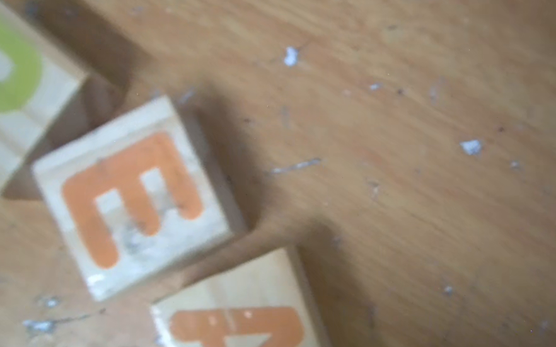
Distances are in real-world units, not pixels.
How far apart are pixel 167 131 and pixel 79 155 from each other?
1.8cm

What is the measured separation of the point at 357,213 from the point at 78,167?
0.06 m

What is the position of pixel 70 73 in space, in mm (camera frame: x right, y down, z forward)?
(-39, -17, 96)

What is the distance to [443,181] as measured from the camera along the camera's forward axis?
0.09 meters

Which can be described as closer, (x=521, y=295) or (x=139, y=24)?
(x=521, y=295)

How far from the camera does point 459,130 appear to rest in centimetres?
9.4

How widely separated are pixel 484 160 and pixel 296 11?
0.178 ft

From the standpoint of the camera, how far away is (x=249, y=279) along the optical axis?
0.09 metres

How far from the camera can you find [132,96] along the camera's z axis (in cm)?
10.7

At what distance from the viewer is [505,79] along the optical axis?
0.307ft

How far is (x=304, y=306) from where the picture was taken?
0.273 ft

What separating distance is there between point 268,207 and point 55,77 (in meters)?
0.05

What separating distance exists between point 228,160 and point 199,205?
1.7cm

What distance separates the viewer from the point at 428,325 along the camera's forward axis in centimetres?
9.1

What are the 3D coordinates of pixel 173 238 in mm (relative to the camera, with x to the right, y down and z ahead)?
(-20, 12, 89)

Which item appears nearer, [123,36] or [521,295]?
[521,295]

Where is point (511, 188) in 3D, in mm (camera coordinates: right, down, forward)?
(55, 3, 91)

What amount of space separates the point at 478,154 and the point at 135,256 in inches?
3.01

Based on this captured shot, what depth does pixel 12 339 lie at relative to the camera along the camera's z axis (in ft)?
0.35

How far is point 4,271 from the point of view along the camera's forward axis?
108 millimetres
